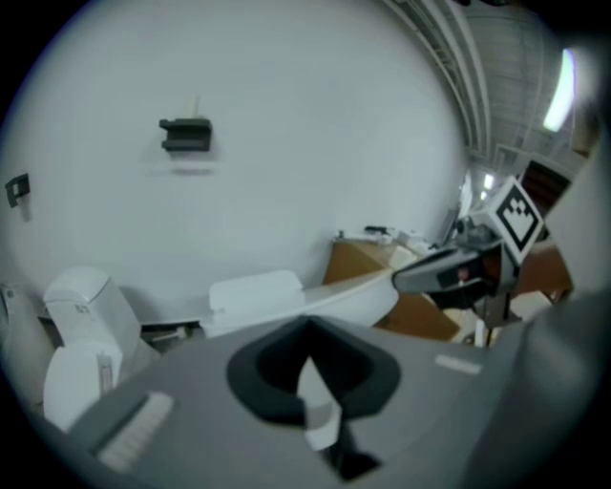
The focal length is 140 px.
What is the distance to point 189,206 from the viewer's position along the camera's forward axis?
1.558 ft

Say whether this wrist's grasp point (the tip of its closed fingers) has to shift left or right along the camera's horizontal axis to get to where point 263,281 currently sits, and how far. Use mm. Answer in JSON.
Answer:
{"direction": "left", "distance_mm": 200}

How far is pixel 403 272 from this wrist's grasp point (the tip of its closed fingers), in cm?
11.6

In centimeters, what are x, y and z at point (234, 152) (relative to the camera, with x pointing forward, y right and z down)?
(46.6, -27.8, -35.9)

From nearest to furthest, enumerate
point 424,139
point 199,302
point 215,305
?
point 215,305
point 199,302
point 424,139

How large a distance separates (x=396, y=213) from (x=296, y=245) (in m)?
1.002

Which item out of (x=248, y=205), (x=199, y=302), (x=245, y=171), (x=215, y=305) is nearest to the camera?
(x=215, y=305)

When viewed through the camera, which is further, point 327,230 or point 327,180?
point 327,230

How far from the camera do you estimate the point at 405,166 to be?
95.3 centimetres

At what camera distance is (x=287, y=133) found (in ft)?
1.696

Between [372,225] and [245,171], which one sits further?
[372,225]

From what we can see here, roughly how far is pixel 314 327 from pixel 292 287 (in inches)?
21.83

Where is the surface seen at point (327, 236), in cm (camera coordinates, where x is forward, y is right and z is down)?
(90.1, 13.7, -5.5)

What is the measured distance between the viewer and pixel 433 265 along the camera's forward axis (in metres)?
0.125

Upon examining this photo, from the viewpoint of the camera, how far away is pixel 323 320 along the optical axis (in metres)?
0.097

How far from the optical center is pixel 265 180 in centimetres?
57.9

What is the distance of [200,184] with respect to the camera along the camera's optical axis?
0.463 m

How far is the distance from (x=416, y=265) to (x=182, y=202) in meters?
0.720

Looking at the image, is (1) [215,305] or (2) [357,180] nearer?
(1) [215,305]

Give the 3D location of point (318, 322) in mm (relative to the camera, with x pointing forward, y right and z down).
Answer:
(95, 9, 55)

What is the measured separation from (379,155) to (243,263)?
1.049 meters

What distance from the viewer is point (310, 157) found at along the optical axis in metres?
0.615

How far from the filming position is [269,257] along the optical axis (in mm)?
768

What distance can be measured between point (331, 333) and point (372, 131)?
3.350 ft

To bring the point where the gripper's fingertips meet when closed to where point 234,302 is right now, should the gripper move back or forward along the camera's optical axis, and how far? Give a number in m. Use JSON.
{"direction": "forward", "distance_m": 0.385}

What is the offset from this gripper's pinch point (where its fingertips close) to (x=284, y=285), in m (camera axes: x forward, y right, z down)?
(0.524, -0.109, 0.129)

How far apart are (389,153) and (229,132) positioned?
965 mm
